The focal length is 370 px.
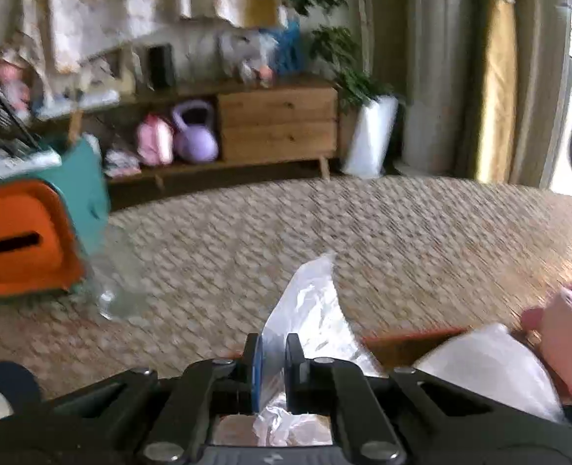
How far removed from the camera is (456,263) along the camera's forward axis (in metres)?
0.40

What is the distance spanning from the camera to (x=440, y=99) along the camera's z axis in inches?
59.52

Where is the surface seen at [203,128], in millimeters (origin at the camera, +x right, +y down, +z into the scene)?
(-341, -438, 1481)

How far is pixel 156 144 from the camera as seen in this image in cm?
144.7

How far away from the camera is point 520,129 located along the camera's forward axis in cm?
139.1

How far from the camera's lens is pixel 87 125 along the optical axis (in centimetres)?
148.3

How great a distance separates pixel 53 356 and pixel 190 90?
4.607 feet

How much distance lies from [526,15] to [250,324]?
1699 millimetres

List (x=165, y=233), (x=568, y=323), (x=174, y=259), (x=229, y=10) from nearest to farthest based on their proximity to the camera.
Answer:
(x=568, y=323) → (x=174, y=259) → (x=165, y=233) → (x=229, y=10)

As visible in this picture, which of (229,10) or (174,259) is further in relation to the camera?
(229,10)

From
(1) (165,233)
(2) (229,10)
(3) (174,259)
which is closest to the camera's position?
(3) (174,259)

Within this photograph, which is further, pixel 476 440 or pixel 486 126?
pixel 486 126

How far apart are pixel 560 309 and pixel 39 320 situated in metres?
0.49

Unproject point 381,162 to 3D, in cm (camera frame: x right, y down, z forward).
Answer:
(47.3, -35.0, 177.7)

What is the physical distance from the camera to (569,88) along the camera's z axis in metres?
1.25

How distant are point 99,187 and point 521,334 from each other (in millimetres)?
481

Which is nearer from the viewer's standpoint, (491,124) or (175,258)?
(175,258)

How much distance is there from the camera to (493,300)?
0.34 metres

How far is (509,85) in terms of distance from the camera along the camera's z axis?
130.9 centimetres

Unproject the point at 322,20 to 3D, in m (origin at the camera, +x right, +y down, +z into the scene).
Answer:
(0.176, -0.983, 1.510)

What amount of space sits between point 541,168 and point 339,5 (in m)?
1.18

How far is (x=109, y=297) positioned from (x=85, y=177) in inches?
5.16

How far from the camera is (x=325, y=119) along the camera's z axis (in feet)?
5.06
